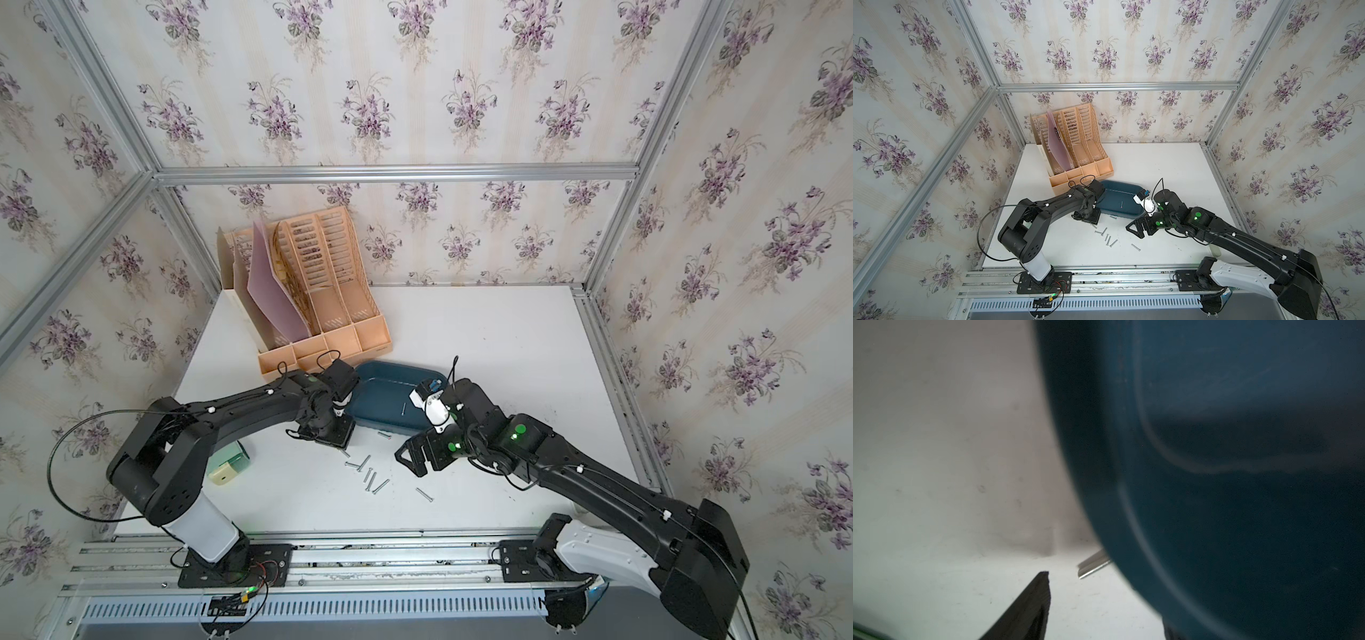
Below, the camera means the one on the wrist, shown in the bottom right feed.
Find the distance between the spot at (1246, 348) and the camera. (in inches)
~2.6in.
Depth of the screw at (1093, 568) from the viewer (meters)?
~0.111m.
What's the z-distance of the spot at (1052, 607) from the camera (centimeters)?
~12.5cm.
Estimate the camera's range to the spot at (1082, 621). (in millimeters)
~129mm.
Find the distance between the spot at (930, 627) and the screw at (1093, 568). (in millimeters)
~141mm.
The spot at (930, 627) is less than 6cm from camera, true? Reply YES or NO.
NO.
